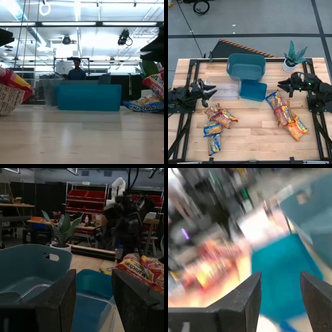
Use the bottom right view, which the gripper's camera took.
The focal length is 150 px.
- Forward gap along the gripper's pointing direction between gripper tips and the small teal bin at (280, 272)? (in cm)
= 22.1
